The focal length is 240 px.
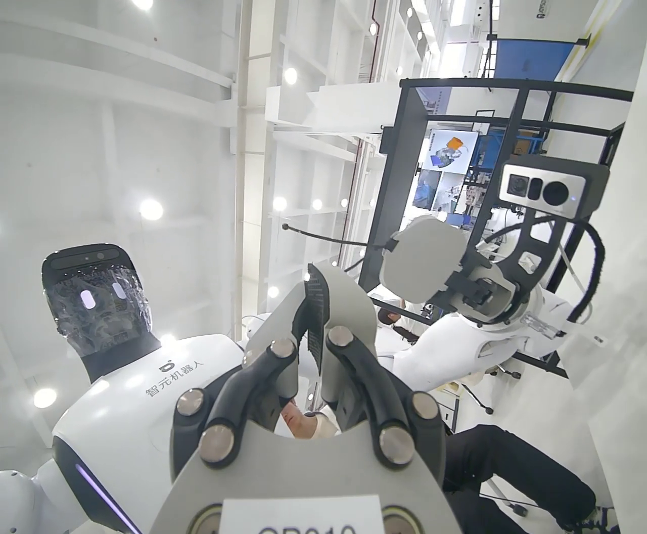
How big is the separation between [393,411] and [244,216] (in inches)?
150.23

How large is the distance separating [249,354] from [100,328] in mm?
483

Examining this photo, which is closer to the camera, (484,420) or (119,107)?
(484,420)

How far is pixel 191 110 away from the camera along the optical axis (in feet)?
9.327

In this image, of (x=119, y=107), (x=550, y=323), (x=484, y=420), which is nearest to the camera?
(x=550, y=323)

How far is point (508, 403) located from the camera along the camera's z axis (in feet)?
5.775

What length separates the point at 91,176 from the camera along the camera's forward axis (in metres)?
2.313

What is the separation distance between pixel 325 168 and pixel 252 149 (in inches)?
69.31

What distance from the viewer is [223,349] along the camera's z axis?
401 millimetres

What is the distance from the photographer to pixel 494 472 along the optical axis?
0.712 meters

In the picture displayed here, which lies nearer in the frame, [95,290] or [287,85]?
[95,290]

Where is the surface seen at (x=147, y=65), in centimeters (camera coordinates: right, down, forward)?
(-181.6, -226.2, 232.8)

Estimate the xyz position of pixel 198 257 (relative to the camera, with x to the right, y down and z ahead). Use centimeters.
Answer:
(-174.4, -23.9, 352.3)

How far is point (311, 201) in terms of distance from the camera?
4.604 metres

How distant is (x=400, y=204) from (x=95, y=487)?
1160mm

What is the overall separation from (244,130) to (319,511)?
12.818 ft

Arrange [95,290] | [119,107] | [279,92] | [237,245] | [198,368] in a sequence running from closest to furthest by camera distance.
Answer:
[198,368], [95,290], [119,107], [279,92], [237,245]

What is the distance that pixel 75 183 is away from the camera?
223.0cm

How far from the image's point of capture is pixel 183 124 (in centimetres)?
282.1

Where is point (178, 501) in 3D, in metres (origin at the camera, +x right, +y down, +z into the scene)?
(-0.029, 0.046, 0.048)

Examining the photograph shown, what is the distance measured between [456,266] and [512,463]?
2.944 feet

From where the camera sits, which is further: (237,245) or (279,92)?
(237,245)

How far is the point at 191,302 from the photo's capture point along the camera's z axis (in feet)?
11.939
